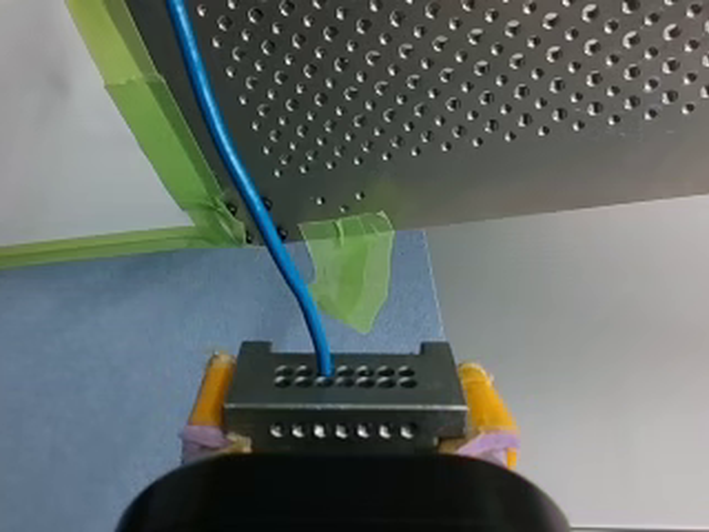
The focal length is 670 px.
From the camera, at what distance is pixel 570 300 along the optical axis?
2.202ft

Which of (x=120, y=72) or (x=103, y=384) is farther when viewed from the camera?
(x=103, y=384)

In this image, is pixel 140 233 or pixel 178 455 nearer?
pixel 140 233

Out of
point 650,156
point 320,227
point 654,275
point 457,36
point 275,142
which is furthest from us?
point 654,275

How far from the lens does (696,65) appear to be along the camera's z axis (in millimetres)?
377

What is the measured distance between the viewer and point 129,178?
50.6 cm

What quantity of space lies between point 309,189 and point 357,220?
4.4 centimetres

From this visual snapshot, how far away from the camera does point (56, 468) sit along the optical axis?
2.476ft

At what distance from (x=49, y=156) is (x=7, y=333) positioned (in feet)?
0.946

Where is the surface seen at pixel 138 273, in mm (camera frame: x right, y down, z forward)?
(-219, 8, 671)

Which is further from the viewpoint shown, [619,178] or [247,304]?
[247,304]

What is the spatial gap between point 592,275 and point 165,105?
433 mm

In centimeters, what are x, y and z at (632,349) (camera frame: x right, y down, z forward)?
(28.1, 8.4, 68.3)

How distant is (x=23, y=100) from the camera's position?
0.470m

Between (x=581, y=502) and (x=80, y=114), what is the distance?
2.131ft

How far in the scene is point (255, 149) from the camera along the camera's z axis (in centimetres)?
46.4

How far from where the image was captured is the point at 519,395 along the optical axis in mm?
718

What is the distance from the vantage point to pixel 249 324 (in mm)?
689

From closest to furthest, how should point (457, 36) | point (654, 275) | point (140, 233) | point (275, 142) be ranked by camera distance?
1. point (457, 36)
2. point (275, 142)
3. point (140, 233)
4. point (654, 275)

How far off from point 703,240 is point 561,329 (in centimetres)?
15.2

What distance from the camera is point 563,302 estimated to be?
67.3cm

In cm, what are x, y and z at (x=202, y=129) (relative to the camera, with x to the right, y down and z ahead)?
(-10.5, -9.4, 46.1)

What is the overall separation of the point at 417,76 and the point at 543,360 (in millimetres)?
392
